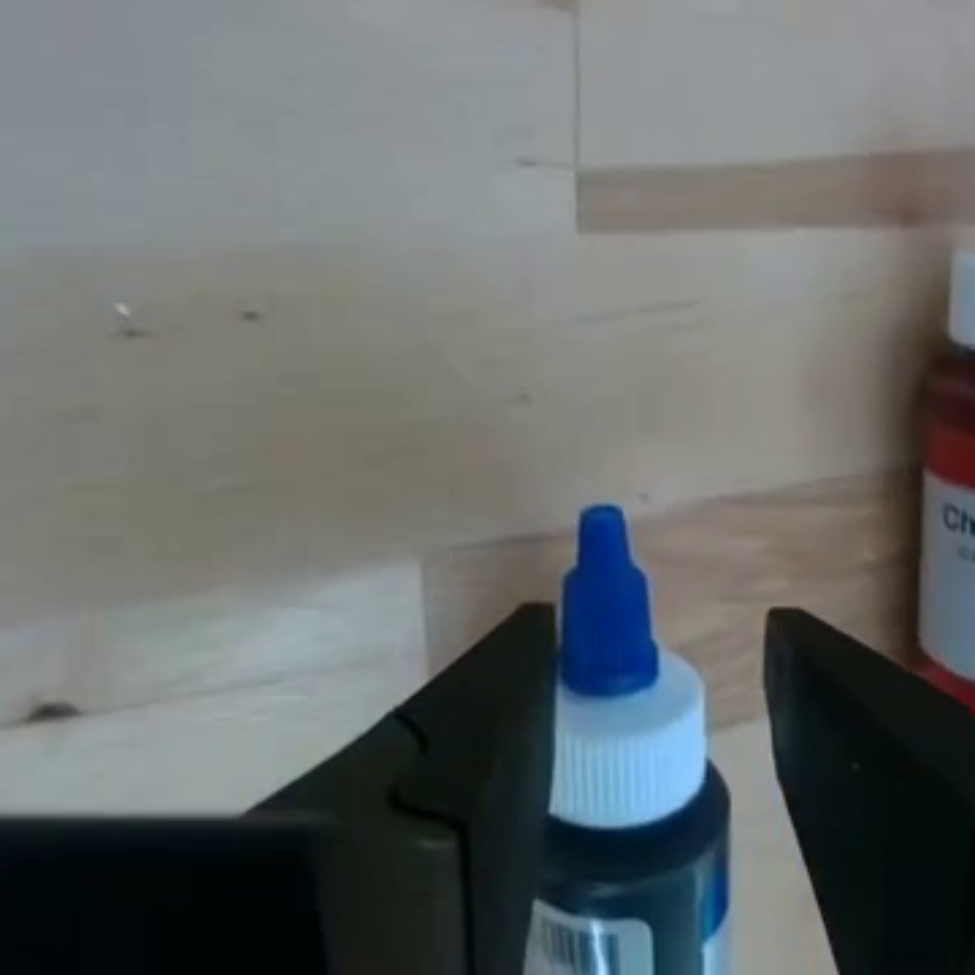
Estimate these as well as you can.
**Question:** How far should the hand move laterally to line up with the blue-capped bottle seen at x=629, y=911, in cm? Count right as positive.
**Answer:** -0.4

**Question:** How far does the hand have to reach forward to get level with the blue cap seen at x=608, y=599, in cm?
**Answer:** 0.8

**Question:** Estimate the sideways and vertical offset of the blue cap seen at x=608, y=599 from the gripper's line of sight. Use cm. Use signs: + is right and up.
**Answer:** (-0.7, 0.2)

